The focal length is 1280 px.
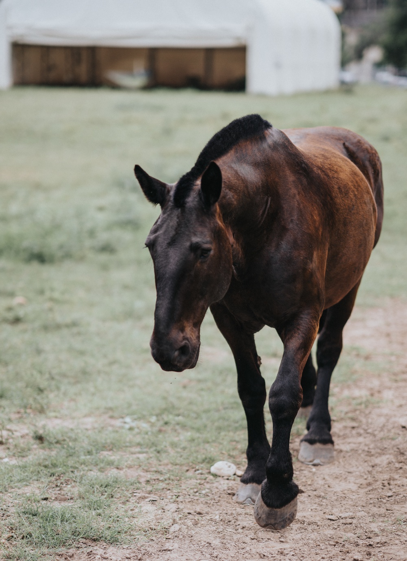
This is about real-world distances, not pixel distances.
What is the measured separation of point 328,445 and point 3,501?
247 centimetres

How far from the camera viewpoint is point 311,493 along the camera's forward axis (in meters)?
7.82

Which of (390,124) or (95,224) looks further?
(390,124)

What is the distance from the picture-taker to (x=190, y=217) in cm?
570

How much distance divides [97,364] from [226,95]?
3783 cm

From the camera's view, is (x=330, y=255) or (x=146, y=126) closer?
(x=330, y=255)

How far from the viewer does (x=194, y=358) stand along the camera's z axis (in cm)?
571

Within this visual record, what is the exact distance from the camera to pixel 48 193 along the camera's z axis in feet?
84.7

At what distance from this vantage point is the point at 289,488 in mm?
6742

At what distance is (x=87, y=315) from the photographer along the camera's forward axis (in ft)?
49.3

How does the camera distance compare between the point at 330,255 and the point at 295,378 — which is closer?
the point at 295,378

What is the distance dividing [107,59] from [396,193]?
40.5 m

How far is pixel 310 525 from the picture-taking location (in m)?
7.01

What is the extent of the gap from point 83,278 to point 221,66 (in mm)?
47074

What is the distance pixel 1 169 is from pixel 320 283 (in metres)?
22.5

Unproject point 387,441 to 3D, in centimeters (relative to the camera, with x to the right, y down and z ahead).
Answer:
(132, 116, 918)

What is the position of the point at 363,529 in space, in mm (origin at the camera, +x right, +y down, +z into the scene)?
(859, 1335, 6871)

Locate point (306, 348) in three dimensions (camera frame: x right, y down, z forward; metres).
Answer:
(0.55, 0.36, 6.83)

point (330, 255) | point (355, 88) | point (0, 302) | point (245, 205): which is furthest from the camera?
point (355, 88)

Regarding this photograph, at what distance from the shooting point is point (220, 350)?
13.3 m

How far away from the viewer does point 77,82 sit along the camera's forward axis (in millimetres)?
63031

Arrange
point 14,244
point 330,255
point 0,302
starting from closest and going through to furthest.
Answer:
point 330,255
point 0,302
point 14,244

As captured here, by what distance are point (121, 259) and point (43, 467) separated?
11433 mm
